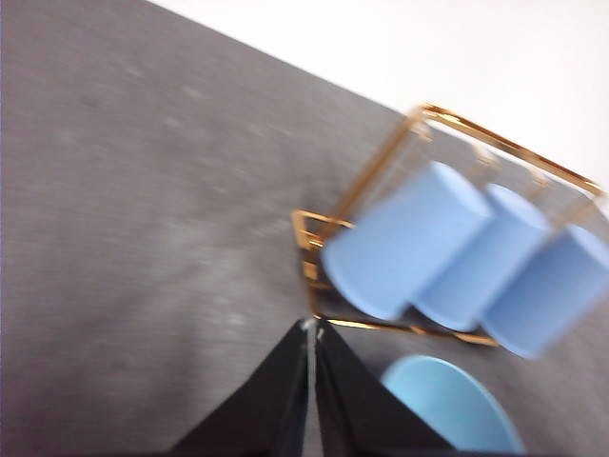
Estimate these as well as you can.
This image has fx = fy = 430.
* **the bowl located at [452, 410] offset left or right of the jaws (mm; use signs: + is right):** +104
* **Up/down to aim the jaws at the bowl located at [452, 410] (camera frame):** down
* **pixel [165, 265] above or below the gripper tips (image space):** above
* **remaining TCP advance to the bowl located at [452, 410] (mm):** 152
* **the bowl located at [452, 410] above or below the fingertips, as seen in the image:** below
